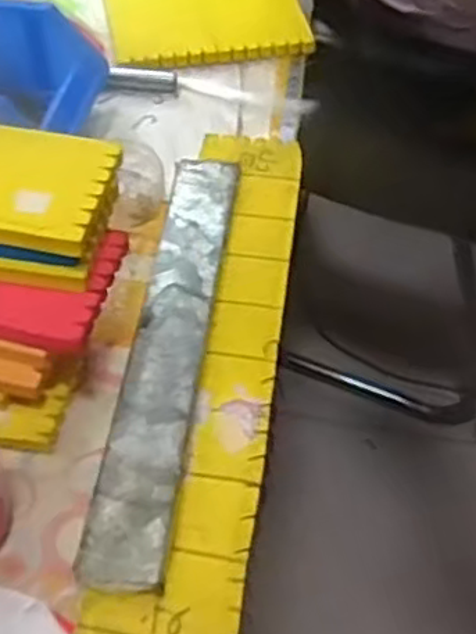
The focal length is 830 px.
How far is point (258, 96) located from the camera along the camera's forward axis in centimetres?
63.0

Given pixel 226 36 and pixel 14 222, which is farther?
pixel 226 36

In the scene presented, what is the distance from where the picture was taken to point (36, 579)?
404 mm

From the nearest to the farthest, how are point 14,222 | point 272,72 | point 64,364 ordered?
point 14,222, point 64,364, point 272,72

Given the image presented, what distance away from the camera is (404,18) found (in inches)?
33.79

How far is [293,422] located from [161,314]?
0.898 m

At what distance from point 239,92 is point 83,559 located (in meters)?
0.381

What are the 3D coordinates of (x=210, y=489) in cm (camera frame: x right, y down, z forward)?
(-1.5, 8.3, 42.1)

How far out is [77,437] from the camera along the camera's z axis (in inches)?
17.50

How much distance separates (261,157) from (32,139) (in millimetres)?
177

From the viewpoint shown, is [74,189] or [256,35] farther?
[256,35]

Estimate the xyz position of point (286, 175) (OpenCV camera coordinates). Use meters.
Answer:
(0.033, -0.096, 0.559)

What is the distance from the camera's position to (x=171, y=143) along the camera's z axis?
59.3 cm

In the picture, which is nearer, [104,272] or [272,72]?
[104,272]

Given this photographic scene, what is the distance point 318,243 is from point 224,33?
2.648 ft

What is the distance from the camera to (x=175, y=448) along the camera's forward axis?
42.0 centimetres

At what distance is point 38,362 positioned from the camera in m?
0.426

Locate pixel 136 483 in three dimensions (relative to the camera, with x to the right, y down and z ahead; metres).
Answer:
(-0.050, 0.080, 0.413)

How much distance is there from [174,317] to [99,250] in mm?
60

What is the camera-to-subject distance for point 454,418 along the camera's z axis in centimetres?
132.8

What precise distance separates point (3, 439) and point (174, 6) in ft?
1.391

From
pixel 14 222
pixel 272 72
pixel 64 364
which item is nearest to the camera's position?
pixel 14 222

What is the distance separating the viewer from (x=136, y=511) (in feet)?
1.328
